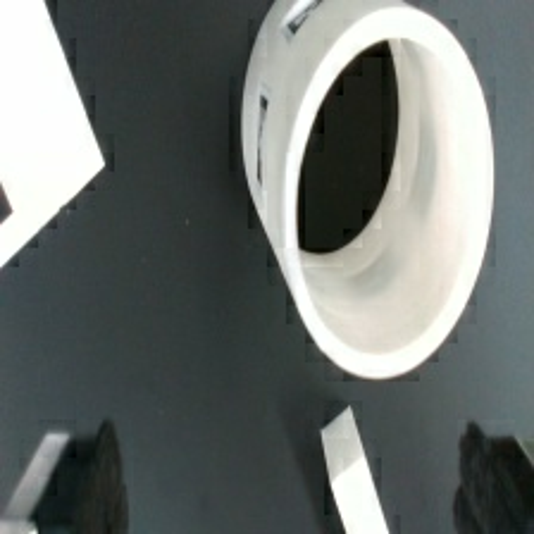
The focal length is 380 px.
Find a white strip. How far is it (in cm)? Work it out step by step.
Location: (351, 480)
Opposite edges: (329, 482), (368, 470)
Apparent size = sqrt((368 - 329)**2 + (482 - 470)**2) = 41 px
True size ~ 2.2 cm
Depth = focal length * true size / apparent size = 380 * 2.2 / 41 = 20.4 cm
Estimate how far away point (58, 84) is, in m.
0.195
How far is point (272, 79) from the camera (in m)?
0.141
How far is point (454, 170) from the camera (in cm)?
13.2
